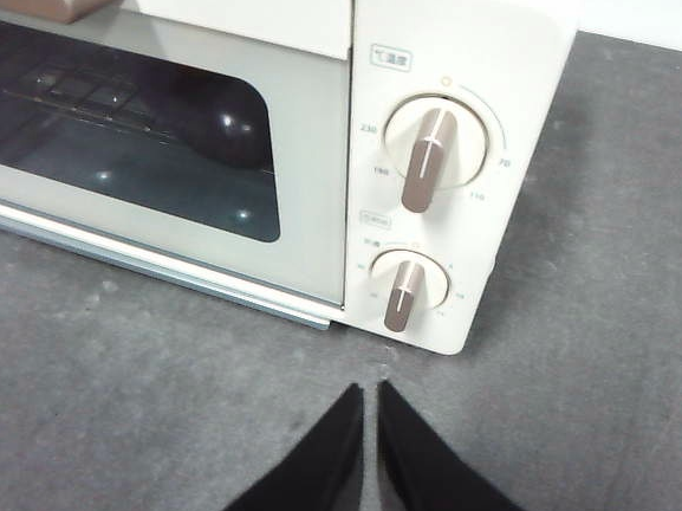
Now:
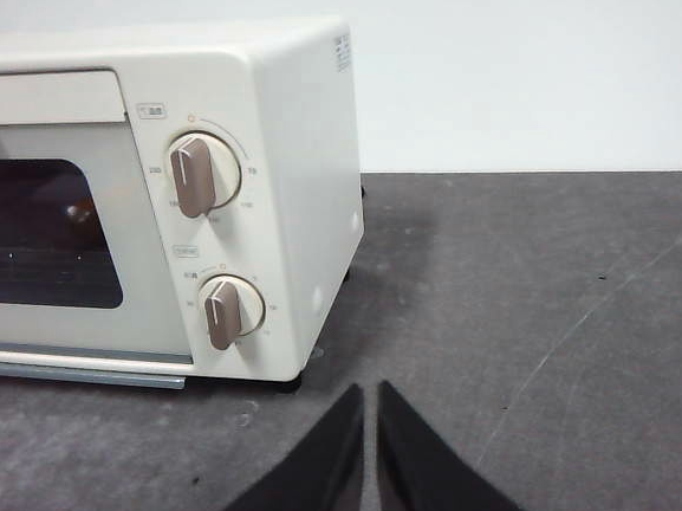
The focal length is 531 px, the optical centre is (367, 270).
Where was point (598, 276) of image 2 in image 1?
out of view
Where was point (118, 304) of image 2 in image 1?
[273, 240]
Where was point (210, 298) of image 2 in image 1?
[400, 288]
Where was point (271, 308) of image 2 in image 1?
[457, 295]
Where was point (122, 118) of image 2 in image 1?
[343, 55]
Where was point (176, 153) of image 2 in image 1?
[425, 142]
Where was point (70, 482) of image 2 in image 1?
[212, 414]
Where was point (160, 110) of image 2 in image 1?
[404, 60]
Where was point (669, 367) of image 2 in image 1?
out of view
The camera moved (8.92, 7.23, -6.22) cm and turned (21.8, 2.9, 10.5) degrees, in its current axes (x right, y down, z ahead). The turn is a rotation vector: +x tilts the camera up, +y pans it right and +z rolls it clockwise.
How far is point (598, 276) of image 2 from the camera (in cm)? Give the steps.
Match in image 1: out of view, so can't triangulate
Estimated depth ≈ 44.8 cm
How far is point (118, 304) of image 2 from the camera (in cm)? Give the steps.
Match in image 1: (273, 240)
Lens distortion: small
With the camera's turn undone = (273, 240) rotated by (-21.8, -2.9, -10.5) degrees = (254, 470)
Parallax in y = 470 - 304 = 166 px
Pixels from centre = 470 - 270 = 200 px
Depth = (focal length * move down - pixels from centre * move ahead) / parallax = (531 * 7.23 - 200 * (-6.22)) / 166 = (3839.13 - (-1244)) / 166 = 5083.13 / 166 = 30.6 cm
